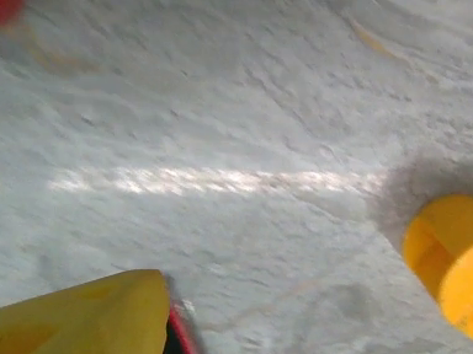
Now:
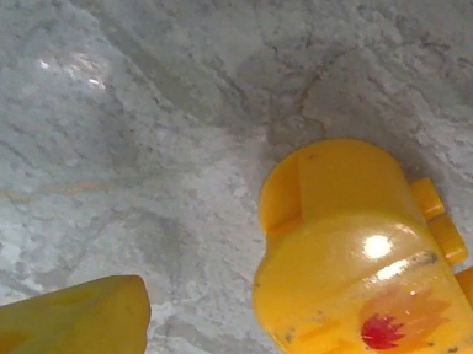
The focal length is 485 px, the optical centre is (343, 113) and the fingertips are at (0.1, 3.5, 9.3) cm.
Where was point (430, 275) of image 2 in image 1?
out of view
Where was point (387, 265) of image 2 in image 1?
out of view
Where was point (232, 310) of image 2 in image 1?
[403, 325]
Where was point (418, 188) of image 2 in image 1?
out of view
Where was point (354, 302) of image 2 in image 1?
out of view
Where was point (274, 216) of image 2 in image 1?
[415, 258]
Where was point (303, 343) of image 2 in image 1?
out of view
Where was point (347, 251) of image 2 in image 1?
out of view
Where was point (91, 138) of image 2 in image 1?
[299, 256]
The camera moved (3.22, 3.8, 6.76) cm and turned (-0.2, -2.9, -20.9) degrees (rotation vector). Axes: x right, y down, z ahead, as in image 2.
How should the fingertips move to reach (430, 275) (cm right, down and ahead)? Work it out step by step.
In image 1: out of view, so can't triangulate
Depth: about 9.2 cm
Right of the camera = (x - centre x) * depth / focal length = (430 - 343) * 9.2 / 485 = 1.7 cm
Down from the camera = (y - centre y) * depth / focal length = (275 - 113) * 9.2 / 485 = 3.1 cm
From the fingertips = (right, down, depth) - fingertips = (1.7, 3.1, 9.2) - (0.1, 3.5, 9.3) = (1.6, -0.4, -0.1) cm
Between the fingers? yes
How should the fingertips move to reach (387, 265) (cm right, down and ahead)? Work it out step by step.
In image 1: out of view, so can't triangulate
Depth: about 9.0 cm
Right of the camera = (x - centre x) * depth / focal length = (387 - 343) * 9.0 / 485 = 0.8 cm
Down from the camera = (y - centre y) * depth / focal length = (265 - 113) * 9.0 / 485 = 2.8 cm
From the fingertips = (right, down, depth) - fingertips = (0.8, 2.8, 9.0) - (0.1, 3.5, 9.3) = (0.7, -0.7, -0.3) cm
Between the fingers? yes
